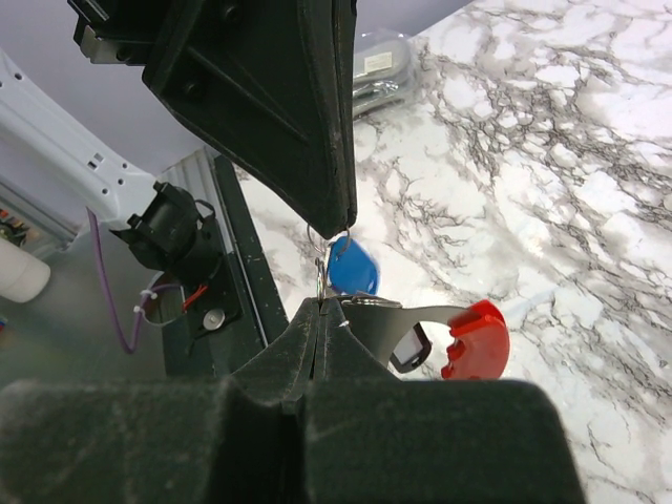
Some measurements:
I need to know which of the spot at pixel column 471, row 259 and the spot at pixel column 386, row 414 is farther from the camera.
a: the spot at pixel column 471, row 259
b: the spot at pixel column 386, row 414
a
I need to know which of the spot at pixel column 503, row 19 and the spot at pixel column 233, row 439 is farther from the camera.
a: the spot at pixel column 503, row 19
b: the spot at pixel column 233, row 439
a
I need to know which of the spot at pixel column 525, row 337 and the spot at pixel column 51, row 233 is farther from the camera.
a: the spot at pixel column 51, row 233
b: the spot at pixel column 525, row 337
a
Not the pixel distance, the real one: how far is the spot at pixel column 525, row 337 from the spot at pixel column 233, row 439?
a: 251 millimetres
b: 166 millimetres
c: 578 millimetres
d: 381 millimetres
d
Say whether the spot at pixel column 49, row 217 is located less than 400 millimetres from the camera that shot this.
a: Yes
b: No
b
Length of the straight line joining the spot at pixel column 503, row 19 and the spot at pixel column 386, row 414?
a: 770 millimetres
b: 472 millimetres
a
